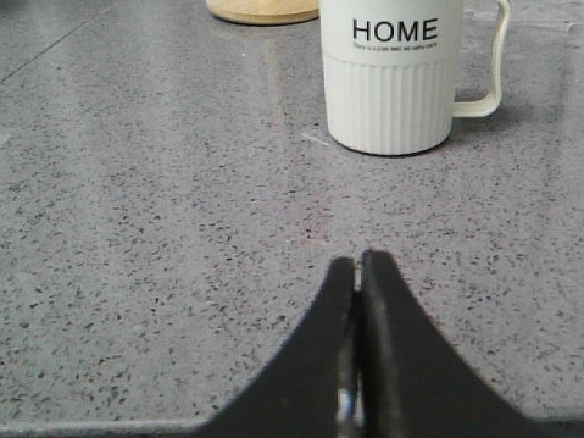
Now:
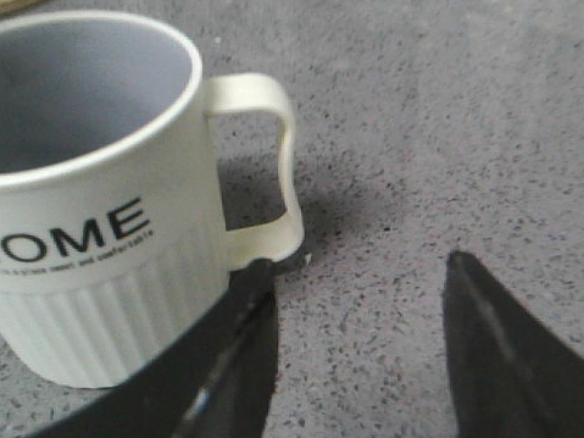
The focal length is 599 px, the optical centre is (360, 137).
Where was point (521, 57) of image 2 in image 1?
out of view
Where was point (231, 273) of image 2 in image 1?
[452, 122]
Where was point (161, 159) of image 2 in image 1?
[449, 1]
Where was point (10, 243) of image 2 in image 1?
[379, 27]
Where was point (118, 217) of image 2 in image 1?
[427, 25]
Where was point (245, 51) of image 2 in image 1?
hidden
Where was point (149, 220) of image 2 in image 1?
[437, 35]
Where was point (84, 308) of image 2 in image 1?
[395, 82]
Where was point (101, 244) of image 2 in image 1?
[416, 39]
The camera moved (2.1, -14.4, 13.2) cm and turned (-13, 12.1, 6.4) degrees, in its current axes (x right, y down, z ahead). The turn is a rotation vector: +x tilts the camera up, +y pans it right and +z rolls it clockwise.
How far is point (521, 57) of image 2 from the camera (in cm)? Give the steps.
In image 1: out of view, so can't triangulate
Estimated depth ≈ 35.8 cm
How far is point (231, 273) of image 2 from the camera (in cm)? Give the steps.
In image 1: (452, 122)
Lens distortion: small
Without the rotation = (452, 122) rotated by (13, -12.1, -6.4) degrees = (315, -20)
Disparity in y = -20 − 273 = -293 px
Pixels from centre = -20 − 137 = -157 px
Depth = (focal length × move down − pixels from centre × move ahead) / disparity = (599 × (-14.4) − (-157) × 13.2) / (-293) = (-8625.6 − (-2072.4)) / (-293) = -6553.2 / (-293) = 22.4 cm
